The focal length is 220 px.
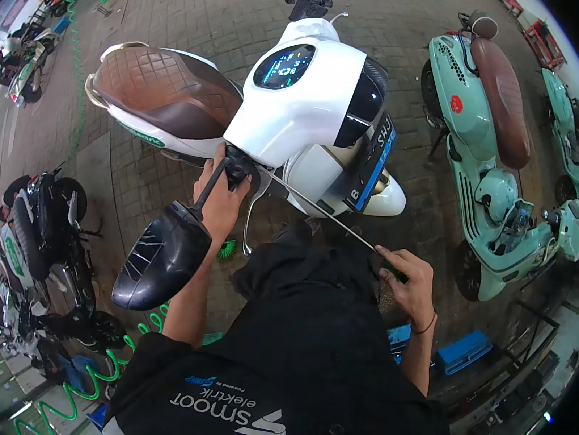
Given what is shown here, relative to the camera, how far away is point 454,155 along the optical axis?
95.3cm

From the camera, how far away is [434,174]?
49.72 inches

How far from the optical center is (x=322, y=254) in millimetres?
433

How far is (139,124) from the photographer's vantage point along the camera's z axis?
0.729m

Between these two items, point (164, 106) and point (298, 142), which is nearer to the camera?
point (298, 142)

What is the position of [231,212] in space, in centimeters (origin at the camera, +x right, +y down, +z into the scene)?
(-9.1, -0.9, 34.5)

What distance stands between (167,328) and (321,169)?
0.468 meters

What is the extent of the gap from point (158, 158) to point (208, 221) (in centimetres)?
147.3

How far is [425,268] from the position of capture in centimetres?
33.3

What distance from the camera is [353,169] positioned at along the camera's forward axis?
537mm

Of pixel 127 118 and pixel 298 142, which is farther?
pixel 127 118

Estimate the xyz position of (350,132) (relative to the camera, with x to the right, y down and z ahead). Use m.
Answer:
(0.097, -0.131, 0.320)

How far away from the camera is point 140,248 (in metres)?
0.150

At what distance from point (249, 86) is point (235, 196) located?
0.213 meters

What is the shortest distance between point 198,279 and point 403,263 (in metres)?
0.338

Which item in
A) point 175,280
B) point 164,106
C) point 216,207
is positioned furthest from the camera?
point 164,106

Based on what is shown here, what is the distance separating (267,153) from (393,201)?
67.9 centimetres

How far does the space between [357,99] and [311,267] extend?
1.006 feet

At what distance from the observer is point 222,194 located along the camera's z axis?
0.329 m

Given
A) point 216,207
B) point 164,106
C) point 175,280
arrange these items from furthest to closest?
1. point 164,106
2. point 216,207
3. point 175,280

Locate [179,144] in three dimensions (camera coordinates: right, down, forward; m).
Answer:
(-0.463, -0.311, 0.835)

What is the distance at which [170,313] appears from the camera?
1.053ft

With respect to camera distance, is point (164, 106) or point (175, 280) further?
point (164, 106)
